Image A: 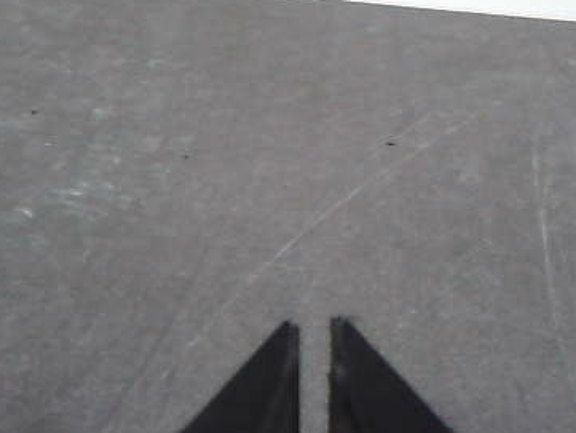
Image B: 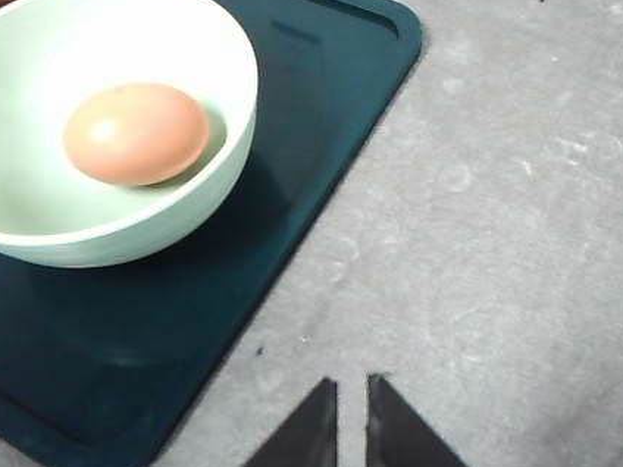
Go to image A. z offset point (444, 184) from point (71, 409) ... 15.3 cm
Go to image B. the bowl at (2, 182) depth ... 28.1 cm
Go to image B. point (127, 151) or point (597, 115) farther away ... Point (597, 115)
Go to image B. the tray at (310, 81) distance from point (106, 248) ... 14.1 cm
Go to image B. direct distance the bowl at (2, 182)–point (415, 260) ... 17.2 cm
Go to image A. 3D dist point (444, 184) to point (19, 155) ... 24.4 cm
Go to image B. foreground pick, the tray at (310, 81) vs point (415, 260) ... Point (415, 260)
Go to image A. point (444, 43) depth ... 62.0 cm
